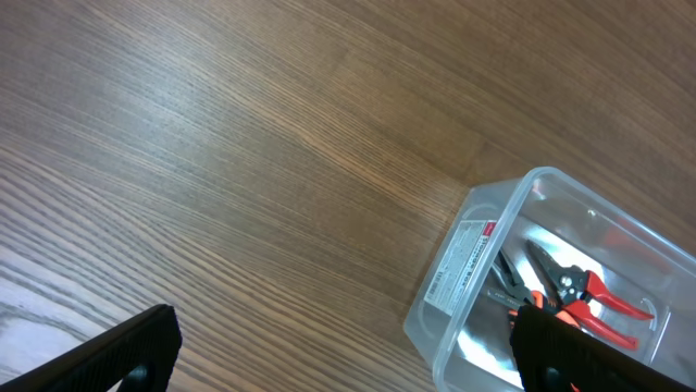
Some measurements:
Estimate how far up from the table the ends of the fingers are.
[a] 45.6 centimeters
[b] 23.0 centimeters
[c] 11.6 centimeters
b
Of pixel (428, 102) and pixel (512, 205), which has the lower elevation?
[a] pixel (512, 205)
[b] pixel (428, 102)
b
